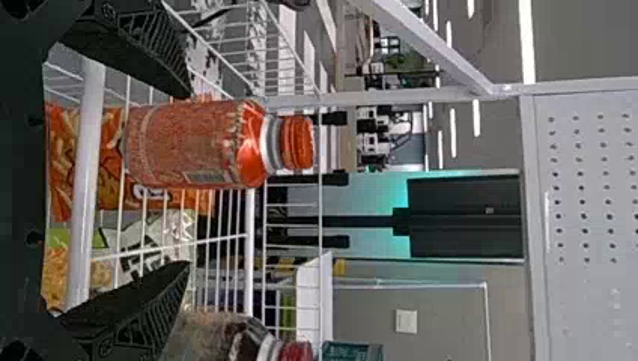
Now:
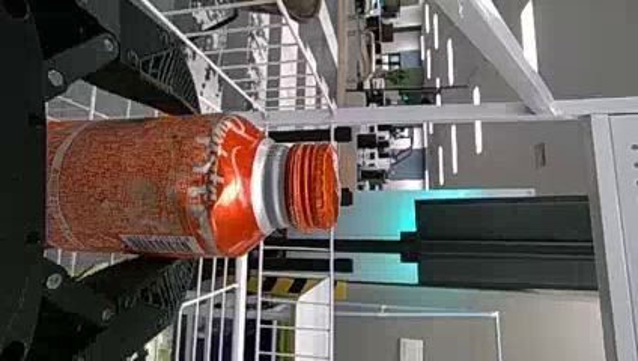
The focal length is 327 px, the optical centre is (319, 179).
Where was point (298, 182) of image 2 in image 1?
[287, 139]
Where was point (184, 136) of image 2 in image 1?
[220, 111]
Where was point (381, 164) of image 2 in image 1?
[381, 149]
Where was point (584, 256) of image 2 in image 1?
hidden
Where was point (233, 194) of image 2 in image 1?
[250, 145]
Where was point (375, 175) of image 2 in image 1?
[375, 160]
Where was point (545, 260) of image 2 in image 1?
hidden
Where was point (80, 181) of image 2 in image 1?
[158, 139]
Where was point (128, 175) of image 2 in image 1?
[188, 134]
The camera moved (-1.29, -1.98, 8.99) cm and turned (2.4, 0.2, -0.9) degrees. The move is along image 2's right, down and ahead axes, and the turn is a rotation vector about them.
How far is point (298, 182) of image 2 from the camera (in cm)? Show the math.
Same point in image 1: (287, 139)
Lens distortion: small
Corrected for the turn = (287, 139) rotated by (-2.4, -0.2, 0.9) degrees = (287, 152)
Parallax in y = 152 - 182 = -30 px
Pixels from centre = 152 - 179 = -27 px
Depth = (focal length * move down - pixels from centre * move ahead) / parallax = (327 * (-1.98) - (-27) * 8.99) / (-30) = (-647.46 - (-242.73)) / (-30) = -404.73 / (-30) = 13.5 cm
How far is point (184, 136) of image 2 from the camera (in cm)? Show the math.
Same point in image 1: (220, 111)
Lens distortion: small
Corrected for the turn = (220, 111) rotated by (-2.4, -0.2, 0.9) degrees = (221, 124)
Parallax in x = 221 - 184 = 37 px
Pixels from centre = 221 - 319 = -98 px
Depth = (focal length * move right - pixels from centre * move ahead) / parallax = (327 * (-1.29) - (-98) * 8.99) / 37 = (-421.83 - (-881.02)) / 37 = 459.19 / 37 = 12.4 cm
